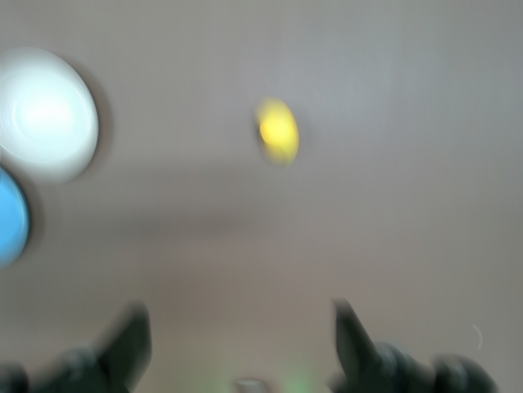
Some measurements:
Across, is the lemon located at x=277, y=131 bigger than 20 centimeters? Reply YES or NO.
NO
